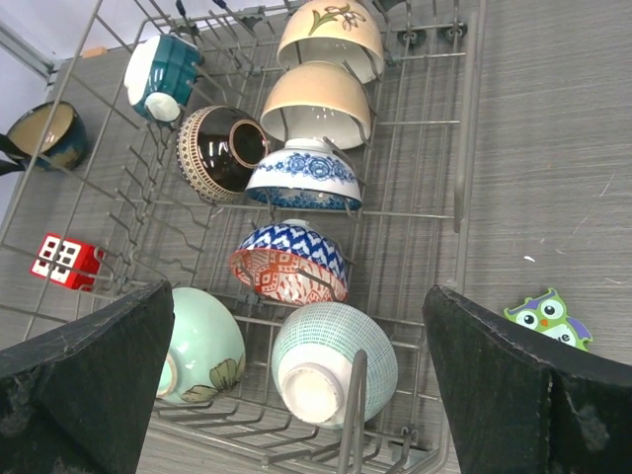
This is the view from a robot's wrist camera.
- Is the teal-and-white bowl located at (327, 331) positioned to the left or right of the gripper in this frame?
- right
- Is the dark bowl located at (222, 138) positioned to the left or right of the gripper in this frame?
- left
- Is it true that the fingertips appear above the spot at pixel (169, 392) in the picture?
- Yes.
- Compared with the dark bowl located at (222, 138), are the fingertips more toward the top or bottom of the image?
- The fingertips are closer to the bottom edge than the dark bowl located at (222, 138).
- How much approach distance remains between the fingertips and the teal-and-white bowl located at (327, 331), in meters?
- Looks like 0.081 m.
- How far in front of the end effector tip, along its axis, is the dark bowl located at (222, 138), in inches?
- 11.4 in from the fingertips.
